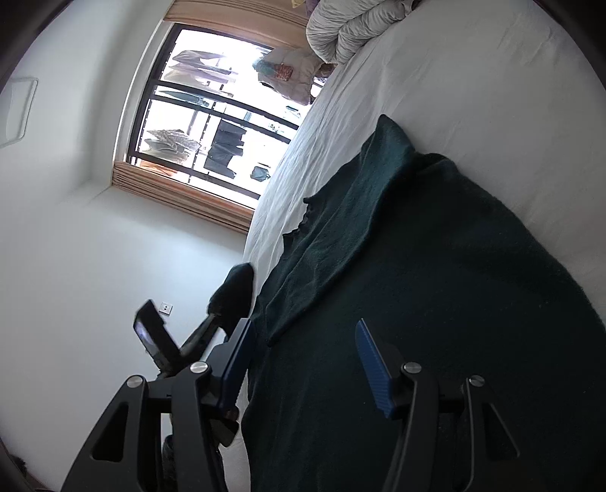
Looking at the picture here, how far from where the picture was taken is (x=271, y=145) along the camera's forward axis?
7.968 feet

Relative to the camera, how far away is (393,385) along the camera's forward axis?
0.232 feet

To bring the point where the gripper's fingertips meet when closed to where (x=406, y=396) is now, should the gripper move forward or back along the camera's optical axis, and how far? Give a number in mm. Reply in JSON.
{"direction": "back", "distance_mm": 63}

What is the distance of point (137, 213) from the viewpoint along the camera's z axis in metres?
2.037

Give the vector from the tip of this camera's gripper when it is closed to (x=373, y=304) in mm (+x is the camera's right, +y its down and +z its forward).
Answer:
(63, 2, 75)

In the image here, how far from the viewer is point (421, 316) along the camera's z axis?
15.1 centimetres

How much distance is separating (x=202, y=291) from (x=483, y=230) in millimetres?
1966

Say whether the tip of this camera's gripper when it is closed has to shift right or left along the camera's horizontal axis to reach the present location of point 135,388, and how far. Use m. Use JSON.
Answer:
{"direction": "left", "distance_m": 0.063}

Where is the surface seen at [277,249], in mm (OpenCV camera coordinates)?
(-72, -33, 621)

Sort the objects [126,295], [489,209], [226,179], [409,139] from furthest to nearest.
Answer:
[226,179] → [126,295] → [409,139] → [489,209]

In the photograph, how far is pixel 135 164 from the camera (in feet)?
7.488

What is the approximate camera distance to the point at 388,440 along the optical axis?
125 millimetres

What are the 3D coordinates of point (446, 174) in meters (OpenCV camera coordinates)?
(0.120, -0.074, 0.159)

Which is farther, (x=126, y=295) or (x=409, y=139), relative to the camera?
(x=126, y=295)

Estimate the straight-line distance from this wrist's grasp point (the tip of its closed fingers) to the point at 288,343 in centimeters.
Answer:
22.1

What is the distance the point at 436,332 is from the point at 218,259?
222.9 cm

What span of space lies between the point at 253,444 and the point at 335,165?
21.17 inches

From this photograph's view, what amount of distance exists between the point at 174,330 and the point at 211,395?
67.57 inches

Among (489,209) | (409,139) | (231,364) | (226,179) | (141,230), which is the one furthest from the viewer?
(226,179)

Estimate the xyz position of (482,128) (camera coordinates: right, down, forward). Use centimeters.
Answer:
(15.8, -11.9, 13.4)

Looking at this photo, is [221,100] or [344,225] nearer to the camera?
[344,225]

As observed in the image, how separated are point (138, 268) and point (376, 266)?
2055mm

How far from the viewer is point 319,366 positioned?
0.242 metres

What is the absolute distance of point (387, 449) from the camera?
12.1cm

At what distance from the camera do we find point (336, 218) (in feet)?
1.098

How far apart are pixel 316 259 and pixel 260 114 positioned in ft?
7.924
